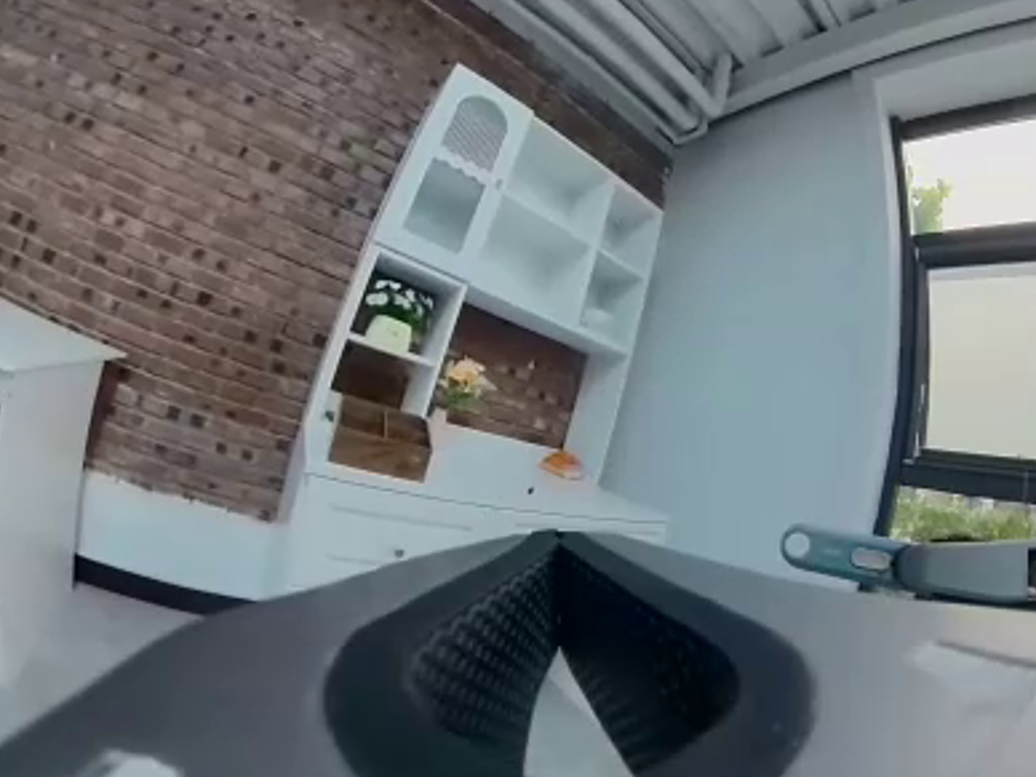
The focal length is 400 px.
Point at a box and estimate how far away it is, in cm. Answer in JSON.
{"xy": [377, 439], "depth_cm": 71.5}
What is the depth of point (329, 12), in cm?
113.5
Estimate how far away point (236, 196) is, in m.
1.023
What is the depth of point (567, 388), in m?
1.779
